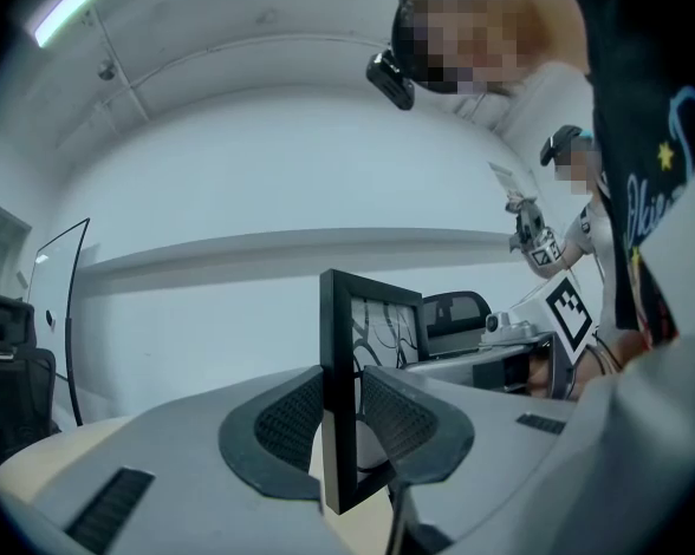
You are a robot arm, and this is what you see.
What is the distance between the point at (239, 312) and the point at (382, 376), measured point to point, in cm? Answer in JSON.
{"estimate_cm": 85.2}
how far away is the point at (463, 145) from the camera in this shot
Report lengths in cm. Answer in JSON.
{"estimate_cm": 127.0}
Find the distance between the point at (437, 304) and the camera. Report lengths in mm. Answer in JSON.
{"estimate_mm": 763}
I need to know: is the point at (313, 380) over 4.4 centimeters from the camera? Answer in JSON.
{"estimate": true}
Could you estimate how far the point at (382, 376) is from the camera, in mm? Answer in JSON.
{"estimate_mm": 96}
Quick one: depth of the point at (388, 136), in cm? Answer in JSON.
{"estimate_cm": 106.9}
